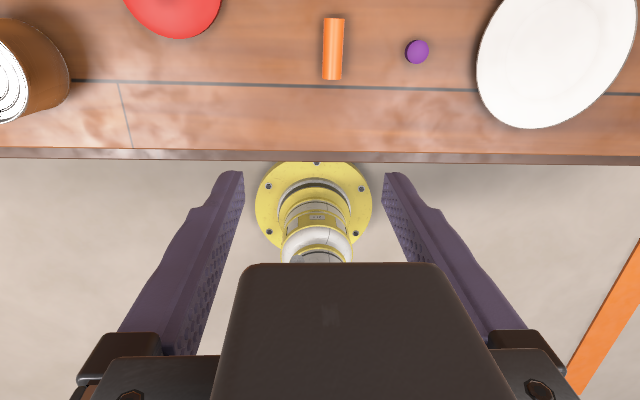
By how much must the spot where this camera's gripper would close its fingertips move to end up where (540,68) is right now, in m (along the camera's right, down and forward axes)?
(0.192, -0.106, 0.117)

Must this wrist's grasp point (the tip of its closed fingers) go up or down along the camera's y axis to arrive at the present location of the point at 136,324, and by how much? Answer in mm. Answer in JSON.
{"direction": "down", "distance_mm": 36}

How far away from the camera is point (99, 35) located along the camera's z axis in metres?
0.26

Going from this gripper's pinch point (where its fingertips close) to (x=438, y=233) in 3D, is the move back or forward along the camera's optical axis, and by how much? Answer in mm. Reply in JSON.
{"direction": "back", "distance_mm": 52}

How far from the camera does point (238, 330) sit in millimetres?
39

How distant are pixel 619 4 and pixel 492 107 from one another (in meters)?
0.12

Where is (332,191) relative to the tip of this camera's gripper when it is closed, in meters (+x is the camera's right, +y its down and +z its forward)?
(0.044, -0.021, 0.919)

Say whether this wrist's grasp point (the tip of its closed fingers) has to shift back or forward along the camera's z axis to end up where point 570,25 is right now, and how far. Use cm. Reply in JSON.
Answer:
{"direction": "forward", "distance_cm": 10.2}

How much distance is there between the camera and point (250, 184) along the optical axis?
118.2 cm

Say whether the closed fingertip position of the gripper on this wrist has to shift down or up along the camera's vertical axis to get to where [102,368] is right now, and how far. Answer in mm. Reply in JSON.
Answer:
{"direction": "down", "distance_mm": 40}

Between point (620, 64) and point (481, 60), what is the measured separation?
0.401ft

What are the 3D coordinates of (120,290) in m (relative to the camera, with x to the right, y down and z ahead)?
(-0.827, 0.375, 1.378)

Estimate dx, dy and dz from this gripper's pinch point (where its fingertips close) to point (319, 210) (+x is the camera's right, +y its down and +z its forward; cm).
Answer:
(0.1, 3.8, 81.4)

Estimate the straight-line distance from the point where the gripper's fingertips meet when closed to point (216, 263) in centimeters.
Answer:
7.2

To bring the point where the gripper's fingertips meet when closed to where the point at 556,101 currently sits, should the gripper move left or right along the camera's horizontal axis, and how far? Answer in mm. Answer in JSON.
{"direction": "right", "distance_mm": 214}

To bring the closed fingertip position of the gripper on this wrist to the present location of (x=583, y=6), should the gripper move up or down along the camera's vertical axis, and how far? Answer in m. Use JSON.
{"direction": "up", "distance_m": 0.147}

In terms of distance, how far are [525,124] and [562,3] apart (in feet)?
0.32

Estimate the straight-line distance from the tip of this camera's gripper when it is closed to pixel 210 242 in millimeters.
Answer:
71

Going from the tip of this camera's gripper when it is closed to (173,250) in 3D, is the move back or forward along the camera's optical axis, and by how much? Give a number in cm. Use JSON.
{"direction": "back", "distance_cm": 6.5}

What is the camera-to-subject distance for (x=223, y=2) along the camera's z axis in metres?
0.26
